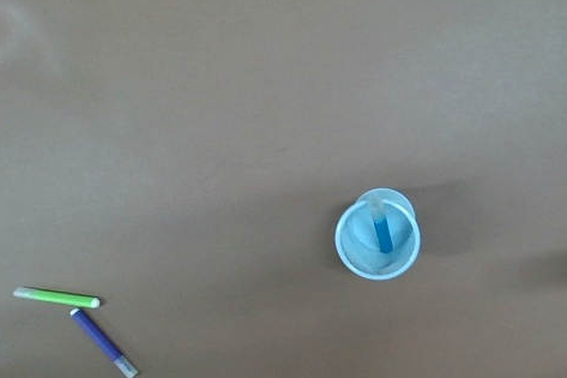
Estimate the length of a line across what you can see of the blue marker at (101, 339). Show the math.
Physical size ≈ 13.0 cm
Endpoints: (74, 310), (134, 375)
Size in pixels = √((134 − 74)² + (375 − 310)²) = 88 px
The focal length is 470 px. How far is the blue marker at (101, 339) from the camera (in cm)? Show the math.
Depth = focal length × physical size ÷ size in pixels = 470 × 13.0 ÷ 88 = 69.4 cm
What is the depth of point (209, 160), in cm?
60.2
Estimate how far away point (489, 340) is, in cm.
60.3
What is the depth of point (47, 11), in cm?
58.7
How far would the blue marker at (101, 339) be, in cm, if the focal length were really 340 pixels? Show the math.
Depth = focal length × physical size ÷ size in pixels = 340 × 13.0 ÷ 88 = 50.2 cm
